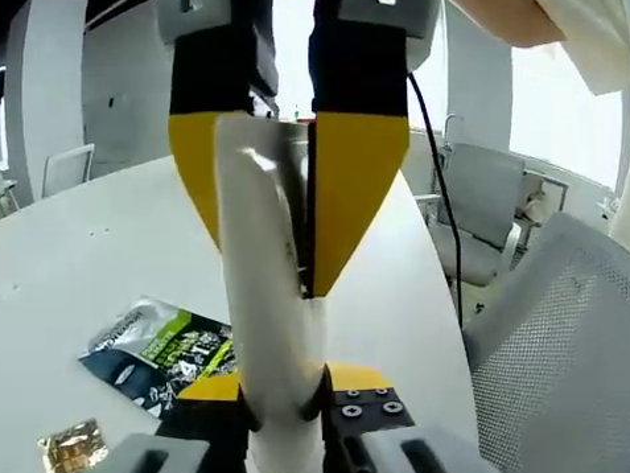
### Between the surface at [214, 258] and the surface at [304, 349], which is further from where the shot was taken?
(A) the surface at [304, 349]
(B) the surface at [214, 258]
B

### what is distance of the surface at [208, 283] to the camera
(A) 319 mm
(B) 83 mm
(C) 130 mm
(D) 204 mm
A

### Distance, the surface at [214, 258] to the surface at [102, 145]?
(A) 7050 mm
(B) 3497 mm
B

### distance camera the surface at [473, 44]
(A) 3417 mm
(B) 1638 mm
B

